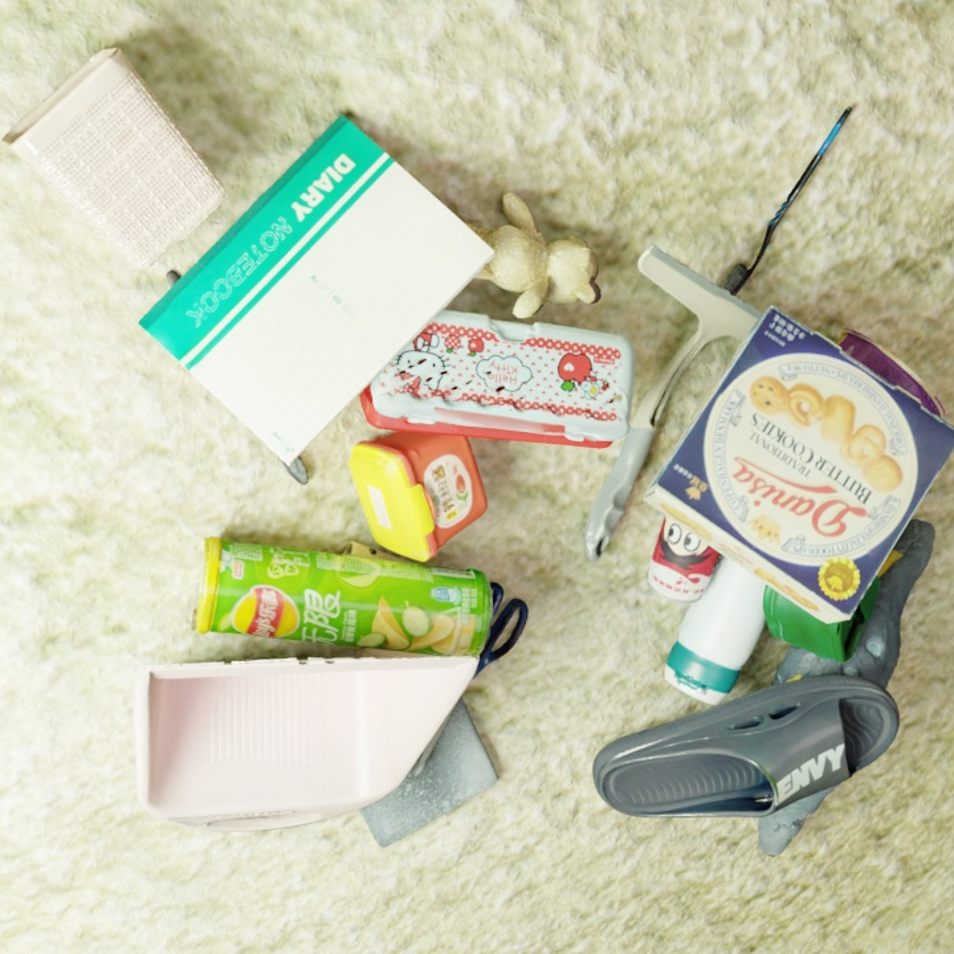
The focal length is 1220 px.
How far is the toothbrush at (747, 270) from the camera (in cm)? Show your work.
Edges: (855, 107), (725, 290)
Actual size across the view: about 18.6 cm
Size in the image = sqrt((855 - 725)^2 + (290 - 107)^2) = 224 px
Distance from the camera = focal length * actual size / size in the image = 1220 * 18.6 / 224 = 101.3 cm
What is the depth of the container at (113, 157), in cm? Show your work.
Edges: (57, 89), (186, 236)
Actual size across the view: about 12.6 cm
Size in the image = sqrt((186 - 57)^2 + (236 - 89)^2) = 196 px
Distance from the camera = focal length * actual size / size in the image = 1220 * 12.6 / 196 = 78.4 cm
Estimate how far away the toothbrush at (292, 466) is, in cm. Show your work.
Edges: (168, 271), (306, 483)
Actual size across the view: about 18.4 cm
Size in the image = sqrt((306 - 168)^2 + (483 - 271)^2) = 253 px
Distance from the camera = focal length * actual size / size in the image = 1220 * 18.4 / 253 = 88.7 cm
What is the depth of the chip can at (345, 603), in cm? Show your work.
Edges: (203, 582), (494, 616)
Actual size across the view: about 21.9 cm
Size in the image = sqrt((494 - 203)^2 + (616 - 582)^2) = 293 px
Distance from the camera = focal length * actual size / size in the image = 1220 * 21.9 / 293 = 91.2 cm
